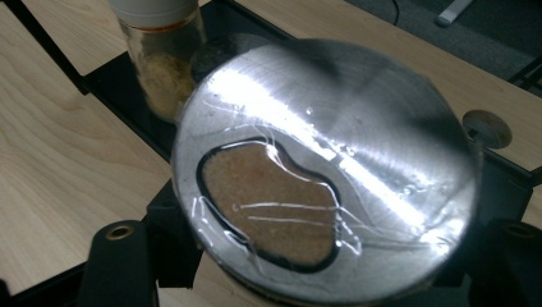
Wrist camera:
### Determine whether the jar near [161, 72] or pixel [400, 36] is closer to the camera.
The jar near [161, 72].

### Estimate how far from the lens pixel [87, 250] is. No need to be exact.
8 inches.

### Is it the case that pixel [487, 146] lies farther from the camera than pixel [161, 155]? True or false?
True.

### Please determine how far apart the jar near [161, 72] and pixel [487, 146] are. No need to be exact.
12 inches.

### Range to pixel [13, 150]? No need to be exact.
10 inches.

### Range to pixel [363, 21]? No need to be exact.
15 inches.

